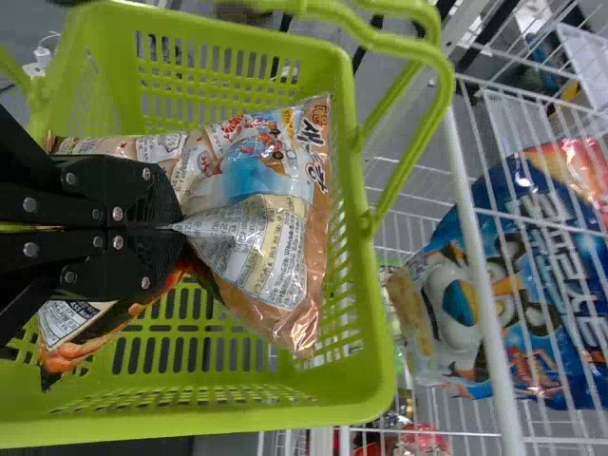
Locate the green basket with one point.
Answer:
(380, 322)

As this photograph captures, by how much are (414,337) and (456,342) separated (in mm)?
68

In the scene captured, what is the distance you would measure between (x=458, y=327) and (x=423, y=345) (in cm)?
6.2

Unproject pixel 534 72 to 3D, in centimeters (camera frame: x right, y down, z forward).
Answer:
(139.0, -94.5, 228.0)

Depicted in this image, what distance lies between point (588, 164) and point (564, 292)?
0.487ft

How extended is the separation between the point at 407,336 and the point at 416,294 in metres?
0.06

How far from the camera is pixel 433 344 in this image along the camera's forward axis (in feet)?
1.53

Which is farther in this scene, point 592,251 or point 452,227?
point 452,227

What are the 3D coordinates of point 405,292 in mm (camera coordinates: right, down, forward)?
(135, 93, 524)

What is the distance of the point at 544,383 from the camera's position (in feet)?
1.19

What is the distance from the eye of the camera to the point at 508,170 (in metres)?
0.42

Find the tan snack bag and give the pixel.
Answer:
[271,218]

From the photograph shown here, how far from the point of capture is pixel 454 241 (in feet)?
1.56

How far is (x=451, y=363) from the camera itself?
443mm

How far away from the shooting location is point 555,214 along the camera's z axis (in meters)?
0.39

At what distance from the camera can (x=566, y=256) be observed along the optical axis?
37.1 centimetres

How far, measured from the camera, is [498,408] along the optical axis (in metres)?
0.23

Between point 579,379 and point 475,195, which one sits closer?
point 579,379
